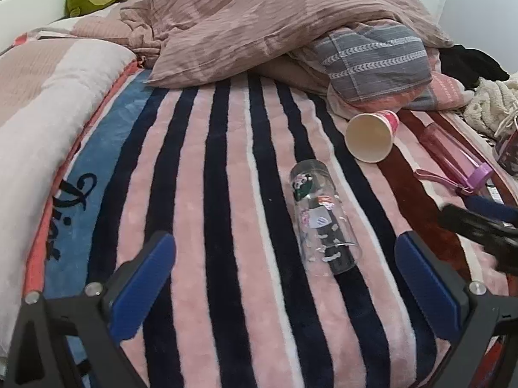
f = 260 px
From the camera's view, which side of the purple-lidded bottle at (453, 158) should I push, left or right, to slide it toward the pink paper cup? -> Right.
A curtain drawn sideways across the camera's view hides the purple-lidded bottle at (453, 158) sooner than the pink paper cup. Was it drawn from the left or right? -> Right.
